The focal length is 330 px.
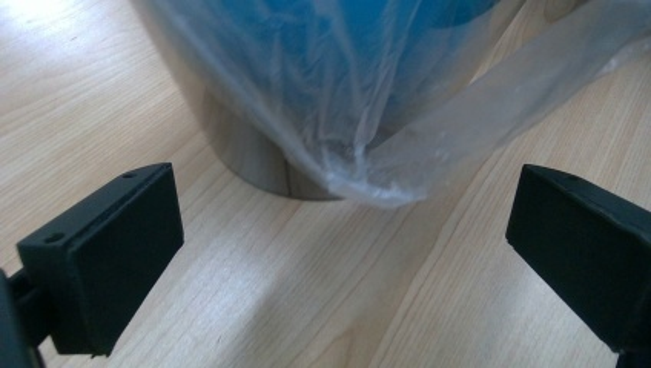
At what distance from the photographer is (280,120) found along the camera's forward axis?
12.2 cm

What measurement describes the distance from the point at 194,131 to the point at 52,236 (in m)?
0.149

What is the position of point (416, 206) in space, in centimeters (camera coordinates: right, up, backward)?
(4.9, -1.2, -17.8)

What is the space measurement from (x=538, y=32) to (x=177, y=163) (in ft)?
0.858

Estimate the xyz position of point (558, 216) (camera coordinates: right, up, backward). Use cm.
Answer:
(5.1, -0.7, -7.3)

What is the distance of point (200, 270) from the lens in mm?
160

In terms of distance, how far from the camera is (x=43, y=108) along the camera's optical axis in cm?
19.8

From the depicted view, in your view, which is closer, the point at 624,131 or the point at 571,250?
the point at 571,250

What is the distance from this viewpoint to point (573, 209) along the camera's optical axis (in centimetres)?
6.9

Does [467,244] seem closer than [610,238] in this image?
No

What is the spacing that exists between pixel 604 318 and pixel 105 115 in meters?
0.238

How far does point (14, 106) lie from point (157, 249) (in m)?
0.201

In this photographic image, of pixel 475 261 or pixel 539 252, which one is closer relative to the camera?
pixel 539 252

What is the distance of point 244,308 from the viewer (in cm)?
15.3

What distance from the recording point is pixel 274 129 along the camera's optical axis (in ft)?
0.418

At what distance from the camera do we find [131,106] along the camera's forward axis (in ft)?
0.659

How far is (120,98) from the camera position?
203 millimetres
